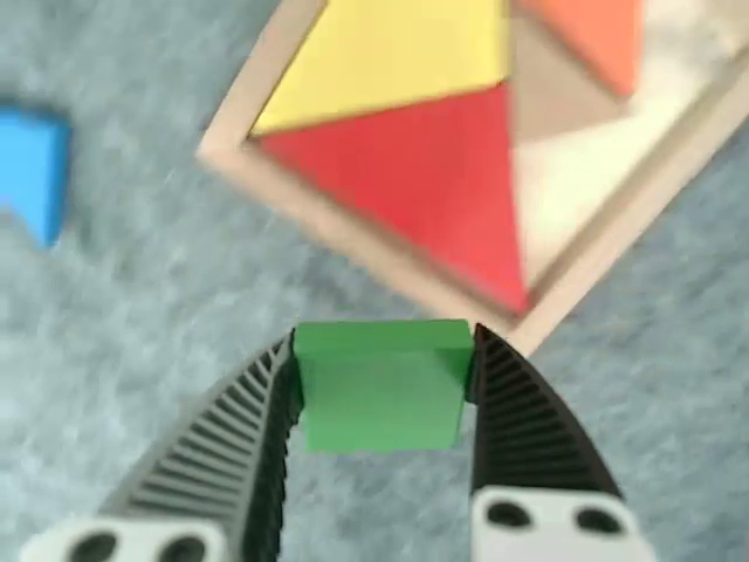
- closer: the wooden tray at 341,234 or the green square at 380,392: green square
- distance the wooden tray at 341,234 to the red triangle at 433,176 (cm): 3
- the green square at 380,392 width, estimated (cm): 4
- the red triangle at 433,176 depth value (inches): 6
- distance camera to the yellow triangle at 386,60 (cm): 14
